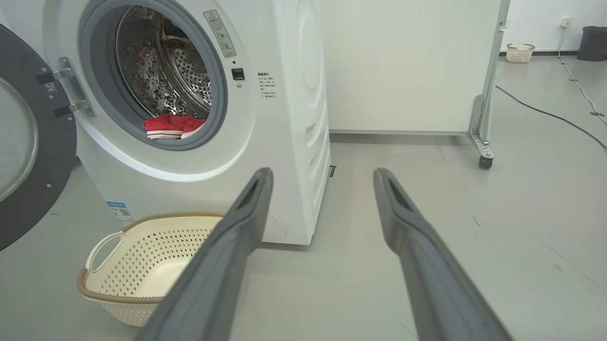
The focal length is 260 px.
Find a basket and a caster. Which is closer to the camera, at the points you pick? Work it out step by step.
Basket: at (519, 51), depth ≈ 234.0 cm
Caster: at (484, 162), depth ≈ 96.1 cm
Depths: 96.1 < 234.0
Closer to the camera: caster
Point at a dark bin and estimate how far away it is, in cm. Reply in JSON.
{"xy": [598, 35], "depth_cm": 214.1}
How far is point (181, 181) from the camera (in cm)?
62.2
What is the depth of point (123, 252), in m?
0.59
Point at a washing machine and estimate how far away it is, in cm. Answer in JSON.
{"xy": [172, 39], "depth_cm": 75.9}
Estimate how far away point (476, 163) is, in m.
1.01
